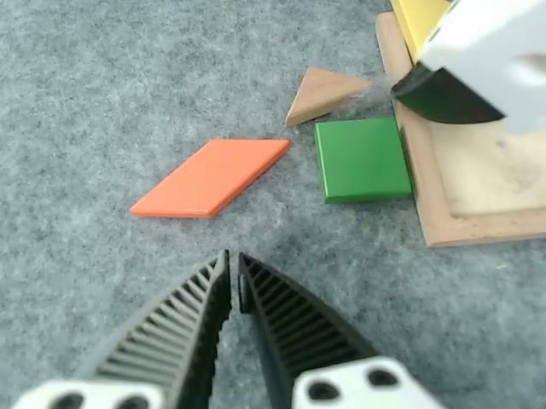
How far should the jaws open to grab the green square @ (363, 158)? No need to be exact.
Maybe 33 mm.
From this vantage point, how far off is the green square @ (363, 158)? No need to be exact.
The depth is 154 mm.
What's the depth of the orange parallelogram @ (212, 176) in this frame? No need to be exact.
It's 157 mm away.
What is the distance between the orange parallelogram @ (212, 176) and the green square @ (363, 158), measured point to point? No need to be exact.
61 mm
